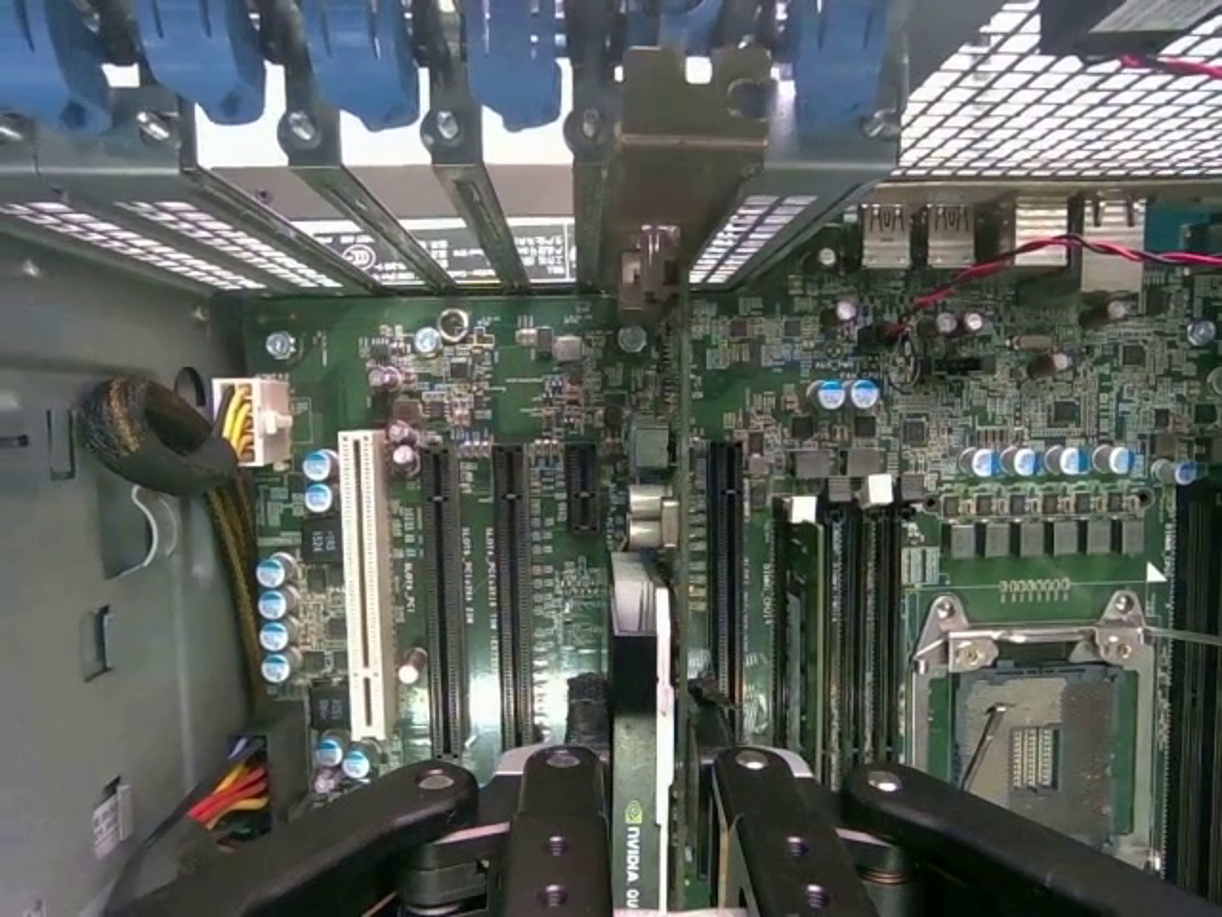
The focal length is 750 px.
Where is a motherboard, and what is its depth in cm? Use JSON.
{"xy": [898, 516], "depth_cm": 21.4}
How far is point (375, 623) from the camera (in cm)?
20.8
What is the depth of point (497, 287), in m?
0.21
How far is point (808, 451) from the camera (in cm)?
21.9
